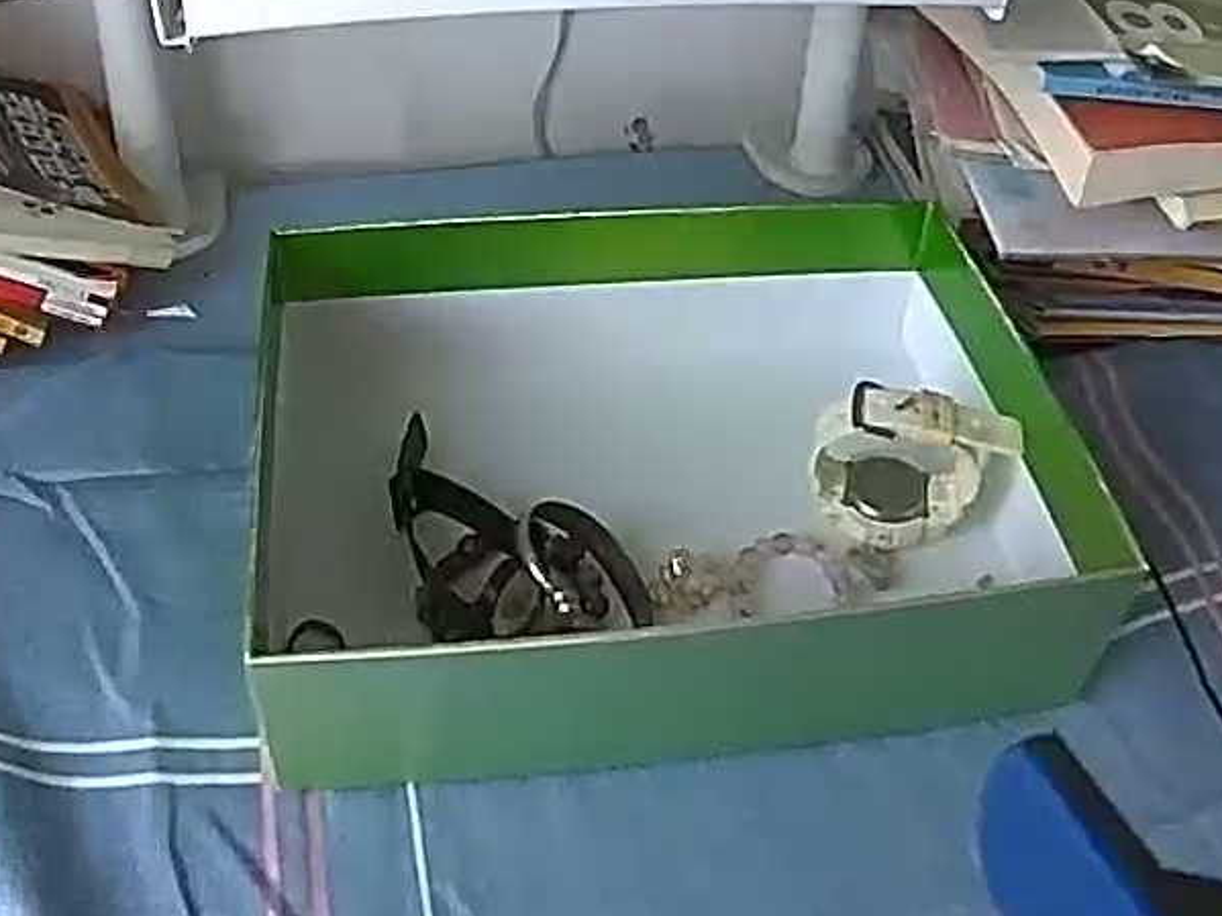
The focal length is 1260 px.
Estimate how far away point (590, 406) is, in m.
0.51
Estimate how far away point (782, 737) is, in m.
0.39
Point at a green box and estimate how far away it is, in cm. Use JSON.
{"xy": [651, 376], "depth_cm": 52.4}
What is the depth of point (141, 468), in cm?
48.9
